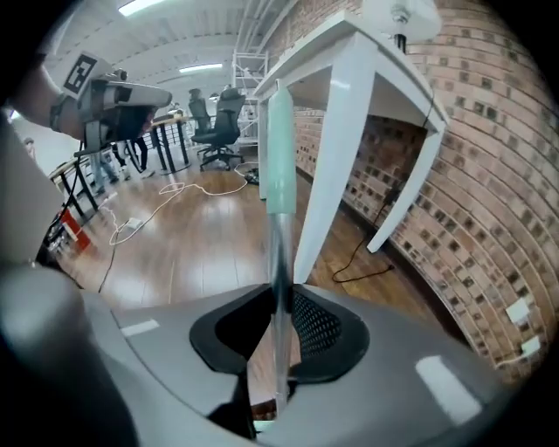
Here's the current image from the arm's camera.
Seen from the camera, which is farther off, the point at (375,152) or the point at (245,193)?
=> point at (245,193)
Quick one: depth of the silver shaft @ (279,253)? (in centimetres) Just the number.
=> 9.7
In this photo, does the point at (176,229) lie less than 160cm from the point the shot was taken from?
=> Yes
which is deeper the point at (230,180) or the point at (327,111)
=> point at (230,180)
